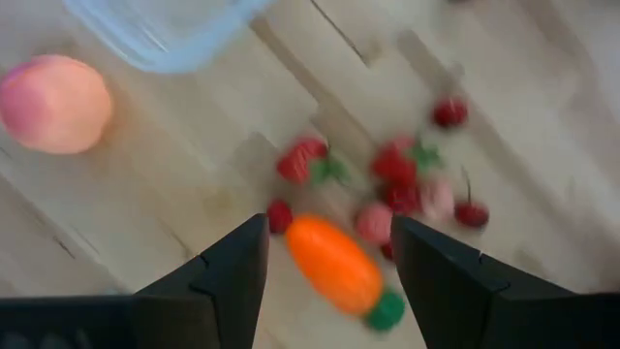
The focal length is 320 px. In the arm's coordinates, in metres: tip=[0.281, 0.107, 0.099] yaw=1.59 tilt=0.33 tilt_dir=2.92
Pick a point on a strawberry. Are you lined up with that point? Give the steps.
Strawberry: pixel (300, 166)
Where the gripper would land: (311, 194)
Error right in the picture ≈ -0.009 m
Error up in the picture ≈ 0.020 m
Picture right, in the arm's axes = (cos(yaw), sin(yaw)) = (cos(1.59), sin(1.59)) = (-0.019, 1.000)
Picture up, in the arm's axes = (-sin(yaw), cos(yaw)) = (-1.000, -0.019)
Move = error right · picture right + error up · picture up = -0.009 · (-0.019, 1.000) + 0.020 · (-1.000, -0.019) = (-0.020, -0.009) m
Target = tip + move = (0.281, 0.107) + (-0.020, -0.009) = (0.261, 0.098) m
Length of the move = √((-0.020)² + (-0.009)²) = 0.022 m
Lined up (within 0.02 m)? 0.022 ≥ 0.02, so no
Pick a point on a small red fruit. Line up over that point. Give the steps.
Small red fruit: pixel (278, 209)
Where the gripper would land: (311, 194)
Error right in the picture ≈ -0.022 m
Error up in the picture ≈ -0.008 m
Picture right, in the arm's axes = (cos(yaw), sin(yaw)) = (cos(1.59), sin(1.59)) = (-0.019, 1.000)
Picture up, in the arm's axes = (-sin(yaw), cos(yaw)) = (-1.000, -0.019)
Move = error right · picture right + error up · picture up = -0.022 · (-0.019, 1.000) + (-0.008) · (-1.000, -0.019) = (0.008, -0.022) m
Target = tip + move = (0.281, 0.107) + (0.008, -0.022) = (0.289, 0.085) m
Length of the move = √(0.008² + (-0.022)²) = 0.023 m
Lined up before moving (within 0.02 m)? 0.023 ≥ 0.02, so no
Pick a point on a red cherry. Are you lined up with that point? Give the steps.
Red cherry: pixel (450, 112)
Where the gripper would land: (311, 194)
Error right in the picture ≈ 0.093 m
Error up in the picture ≈ 0.056 m
Picture right, in the arm's axes = (cos(yaw), sin(yaw)) = (cos(1.59), sin(1.59)) = (-0.019, 1.000)
Picture up, in the arm's axes = (-sin(yaw), cos(yaw)) = (-1.000, -0.019)
Move = error right · picture right + error up · picture up = 0.093 · (-0.019, 1.000) + 0.056 · (-1.000, -0.019) = (-0.058, 0.092) m
Target = tip + move = (0.281, 0.107) + (-0.058, 0.092) = (0.223, 0.199) m
Length of the move = √((-0.058)² + 0.092²) = 0.109 m
Lined up (within 0.02 m)? 0.109 ≥ 0.02, so no
